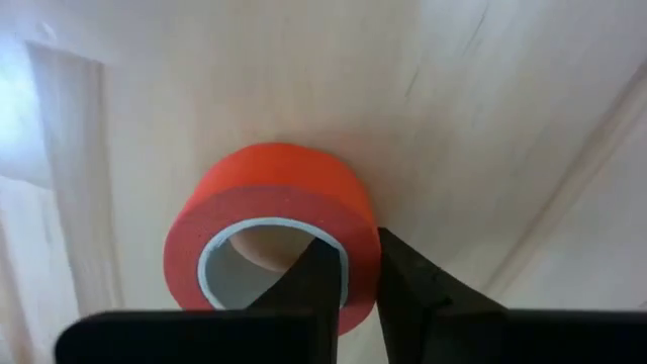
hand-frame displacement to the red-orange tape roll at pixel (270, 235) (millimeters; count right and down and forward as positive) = [-28, -3, -1]
